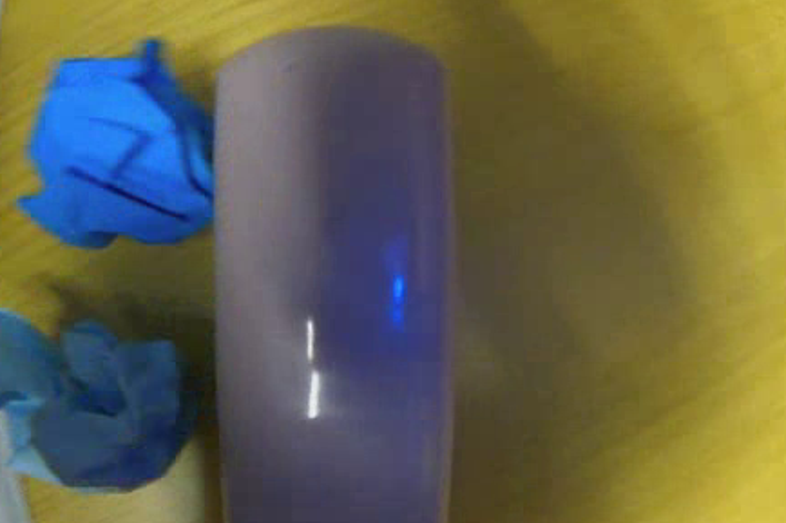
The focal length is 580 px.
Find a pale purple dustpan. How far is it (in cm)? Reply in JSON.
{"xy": [332, 98], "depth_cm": 7.8}
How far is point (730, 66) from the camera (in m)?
0.13
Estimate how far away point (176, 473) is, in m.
0.15
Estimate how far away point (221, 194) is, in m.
0.09
